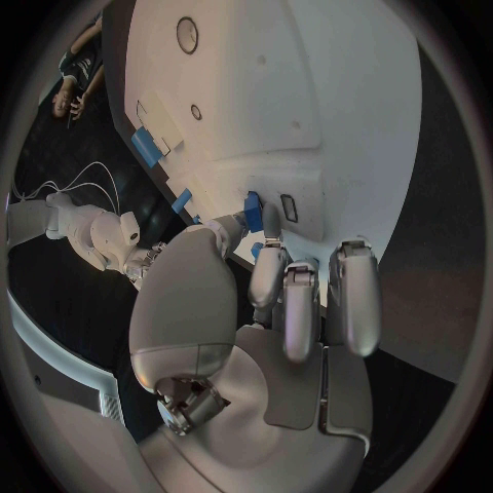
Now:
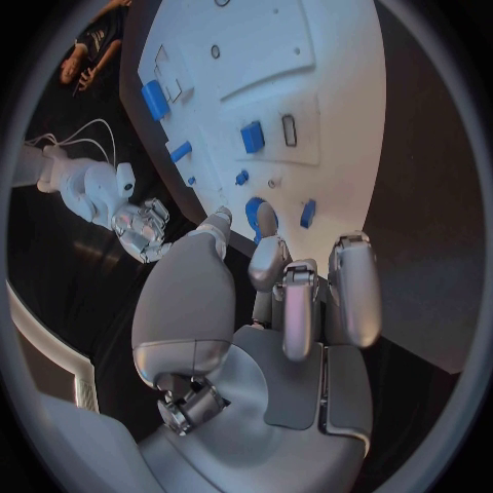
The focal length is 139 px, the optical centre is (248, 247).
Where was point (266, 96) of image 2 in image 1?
[261, 165]
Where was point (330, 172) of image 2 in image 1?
[333, 243]
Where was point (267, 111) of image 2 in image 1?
[264, 185]
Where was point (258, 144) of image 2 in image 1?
[257, 216]
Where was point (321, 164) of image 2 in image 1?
[325, 236]
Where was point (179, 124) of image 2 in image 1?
[176, 169]
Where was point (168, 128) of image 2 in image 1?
[167, 169]
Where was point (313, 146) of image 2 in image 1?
[316, 225]
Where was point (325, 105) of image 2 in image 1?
[330, 186]
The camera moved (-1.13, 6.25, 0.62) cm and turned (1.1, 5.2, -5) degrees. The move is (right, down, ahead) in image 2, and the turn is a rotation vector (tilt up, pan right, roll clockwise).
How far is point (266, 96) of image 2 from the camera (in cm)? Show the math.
In image 1: (261, 165)
Lens distortion: too large to triangulate
Depth ≈ 9.9 cm
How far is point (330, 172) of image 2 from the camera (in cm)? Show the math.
In image 1: (333, 243)
Lens distortion: too large to triangulate
Depth ≈ 11.0 cm
